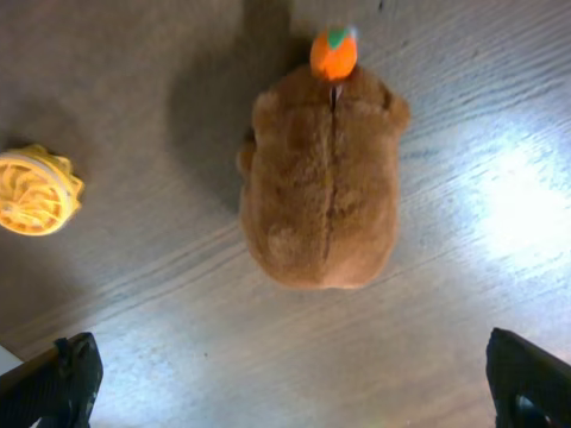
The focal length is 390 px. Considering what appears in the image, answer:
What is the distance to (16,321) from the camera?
297 millimetres

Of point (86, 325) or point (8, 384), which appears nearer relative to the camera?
point (8, 384)

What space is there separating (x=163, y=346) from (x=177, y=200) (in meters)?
0.13

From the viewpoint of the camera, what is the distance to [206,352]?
314 millimetres

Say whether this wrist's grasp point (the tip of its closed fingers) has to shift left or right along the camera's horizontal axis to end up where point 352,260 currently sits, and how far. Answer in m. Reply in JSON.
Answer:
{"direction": "right", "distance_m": 0.030}

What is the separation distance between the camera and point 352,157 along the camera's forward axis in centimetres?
15.9

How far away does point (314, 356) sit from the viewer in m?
0.32

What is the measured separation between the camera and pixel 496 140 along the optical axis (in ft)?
0.77

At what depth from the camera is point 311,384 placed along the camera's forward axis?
334 mm

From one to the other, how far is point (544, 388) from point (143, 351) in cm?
30.1

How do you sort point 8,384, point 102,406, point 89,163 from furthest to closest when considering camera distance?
point 102,406
point 89,163
point 8,384

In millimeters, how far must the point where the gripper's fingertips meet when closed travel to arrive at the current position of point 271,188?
88

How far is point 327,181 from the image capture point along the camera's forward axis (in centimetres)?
15.7

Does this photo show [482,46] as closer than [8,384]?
No

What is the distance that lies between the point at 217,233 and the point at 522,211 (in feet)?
0.68

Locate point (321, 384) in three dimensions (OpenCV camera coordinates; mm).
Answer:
(31, 148, 335)

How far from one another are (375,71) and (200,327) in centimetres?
22.3

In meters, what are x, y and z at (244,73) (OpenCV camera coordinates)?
(-0.023, -0.079, 0.215)

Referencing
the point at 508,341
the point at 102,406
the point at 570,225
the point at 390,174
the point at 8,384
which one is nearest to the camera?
the point at 8,384

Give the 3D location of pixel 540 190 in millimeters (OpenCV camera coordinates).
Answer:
(167, -15, 252)

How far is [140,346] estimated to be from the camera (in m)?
0.31

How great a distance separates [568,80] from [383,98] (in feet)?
0.42

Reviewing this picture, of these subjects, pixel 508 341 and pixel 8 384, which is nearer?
pixel 8 384

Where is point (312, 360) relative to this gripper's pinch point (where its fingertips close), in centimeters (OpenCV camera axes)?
(2.3, 8.7, 22.6)

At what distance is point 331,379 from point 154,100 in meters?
0.26

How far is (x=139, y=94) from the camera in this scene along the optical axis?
0.22 metres

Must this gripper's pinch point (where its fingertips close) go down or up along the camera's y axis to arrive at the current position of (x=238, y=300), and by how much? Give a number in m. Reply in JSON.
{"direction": "down", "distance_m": 0.030}
